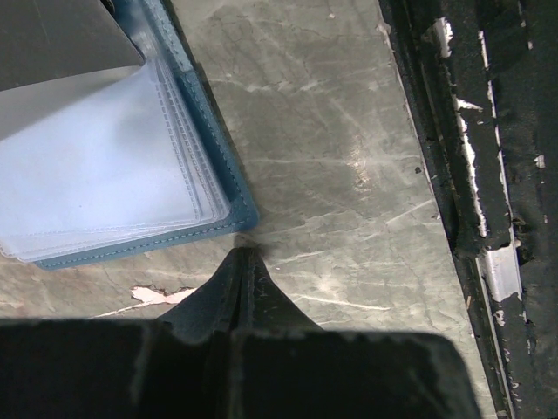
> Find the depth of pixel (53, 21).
94 mm
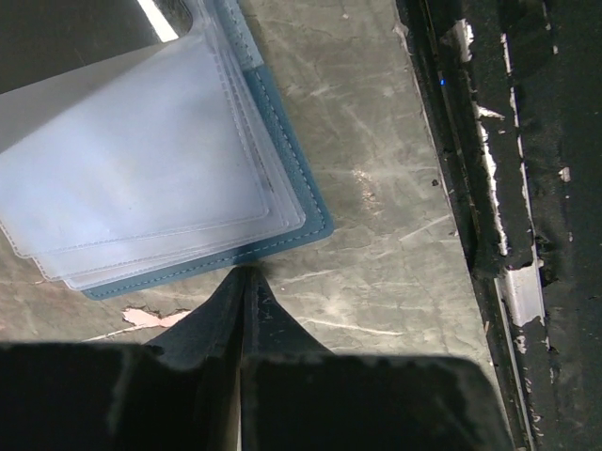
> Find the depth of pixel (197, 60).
104 mm
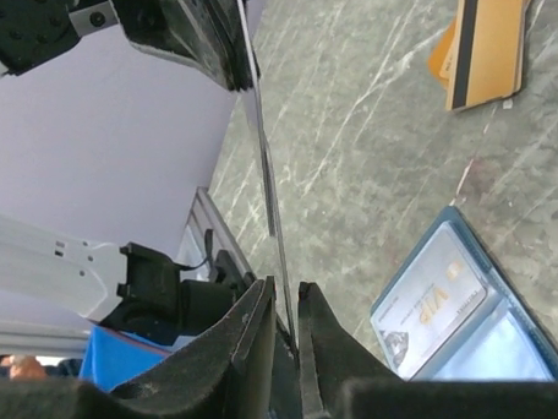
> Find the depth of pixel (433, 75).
373 mm
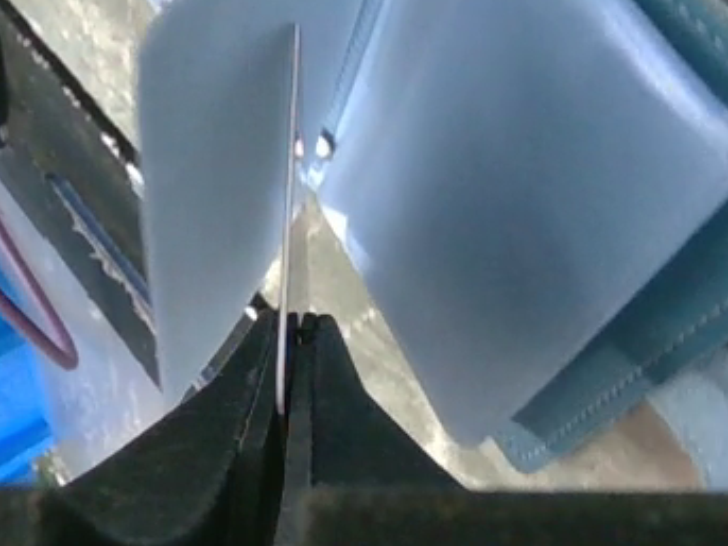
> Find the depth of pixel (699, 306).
134 mm
